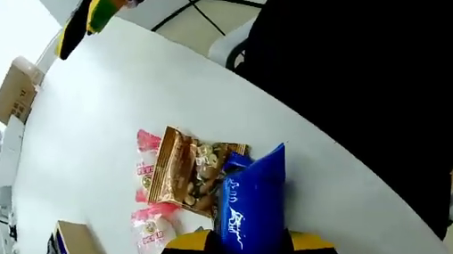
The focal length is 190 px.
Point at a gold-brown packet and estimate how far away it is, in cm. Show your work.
Location: (188, 174)
Edge pixels: (189, 208), (205, 142)
Apparent size = sqrt((205 - 189)**2 + (208 - 142)**2) = 68 px
Physical size ~ 5.3 cm
Distance from the camera = focal length * physical size / apparent size = 190 * 5.3 / 68 = 14.8 cm
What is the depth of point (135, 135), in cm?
18.4
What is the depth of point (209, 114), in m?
0.17
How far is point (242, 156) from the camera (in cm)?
13.7
